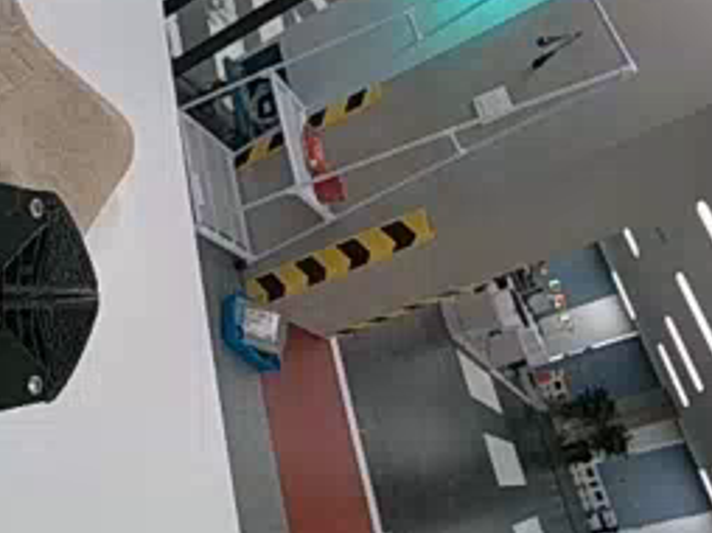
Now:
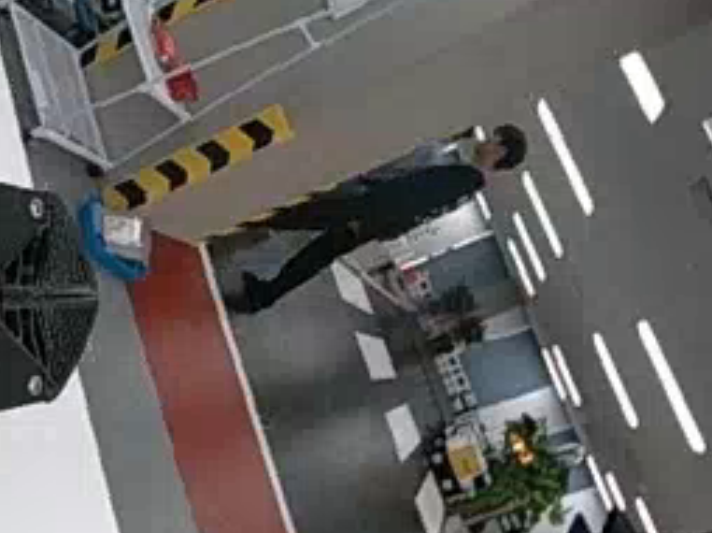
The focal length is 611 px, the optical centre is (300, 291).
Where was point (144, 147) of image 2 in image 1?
[287, 243]
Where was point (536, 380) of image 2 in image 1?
[691, 504]
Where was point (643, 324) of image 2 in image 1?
out of view
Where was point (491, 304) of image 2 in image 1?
[637, 413]
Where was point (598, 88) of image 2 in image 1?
out of view
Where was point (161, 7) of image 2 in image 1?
[312, 114]
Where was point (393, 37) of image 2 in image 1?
[544, 144]
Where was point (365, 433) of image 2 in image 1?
out of view
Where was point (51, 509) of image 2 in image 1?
out of view
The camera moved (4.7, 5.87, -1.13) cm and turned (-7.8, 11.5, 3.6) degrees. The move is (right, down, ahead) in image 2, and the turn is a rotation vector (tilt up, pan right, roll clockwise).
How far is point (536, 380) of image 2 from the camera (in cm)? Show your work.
Same point in image 1: (691, 504)
Lens distortion: small
With the camera's turn undone = (691, 504) rotated by (7.8, -11.5, -3.6) degrees = (535, 381)
Disparity in x = 535 - 536 = -1 px, too small to triangulate
Depth ≈ 1435.5 cm
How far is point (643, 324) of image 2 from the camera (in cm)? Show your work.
Same point in image 1: out of view, so can't triangulate
Depth ≈ 575.0 cm
